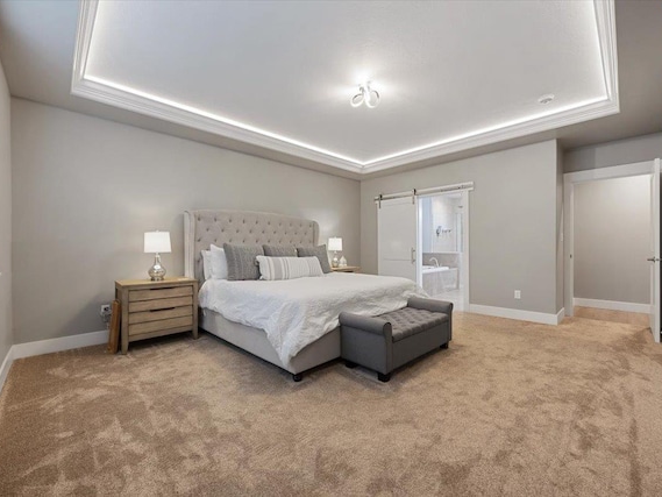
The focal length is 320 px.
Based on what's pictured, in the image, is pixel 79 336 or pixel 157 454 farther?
pixel 79 336

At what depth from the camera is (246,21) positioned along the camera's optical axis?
7.23 feet

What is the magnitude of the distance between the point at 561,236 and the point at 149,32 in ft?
16.5

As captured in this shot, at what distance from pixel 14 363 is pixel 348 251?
15.5 feet

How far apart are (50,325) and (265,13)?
133 inches

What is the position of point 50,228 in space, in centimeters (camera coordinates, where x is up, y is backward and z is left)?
(19, -316, 269)

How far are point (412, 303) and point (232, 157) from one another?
3092 millimetres

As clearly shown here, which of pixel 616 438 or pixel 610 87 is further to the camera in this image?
pixel 610 87

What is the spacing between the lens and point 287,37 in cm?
237

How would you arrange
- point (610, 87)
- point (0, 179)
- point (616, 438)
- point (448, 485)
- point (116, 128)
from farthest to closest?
point (116, 128)
point (610, 87)
point (0, 179)
point (616, 438)
point (448, 485)

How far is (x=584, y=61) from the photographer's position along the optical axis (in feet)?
8.56

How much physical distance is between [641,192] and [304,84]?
18.2 ft

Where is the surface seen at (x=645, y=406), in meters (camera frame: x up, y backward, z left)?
(-1.01, -2.02, -2.00)

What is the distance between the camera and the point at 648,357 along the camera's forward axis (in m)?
2.88

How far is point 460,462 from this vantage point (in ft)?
5.05

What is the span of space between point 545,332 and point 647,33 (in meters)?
2.97

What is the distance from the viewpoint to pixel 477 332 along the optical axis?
12.4 feet

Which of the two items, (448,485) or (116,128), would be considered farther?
(116,128)

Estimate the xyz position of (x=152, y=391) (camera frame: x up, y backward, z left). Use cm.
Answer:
(-102, -232, 126)

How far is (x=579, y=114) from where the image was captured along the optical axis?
344 cm

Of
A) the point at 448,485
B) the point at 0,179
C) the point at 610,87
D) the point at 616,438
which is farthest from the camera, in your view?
the point at 610,87

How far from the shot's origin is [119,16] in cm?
220

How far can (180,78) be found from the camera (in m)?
2.95
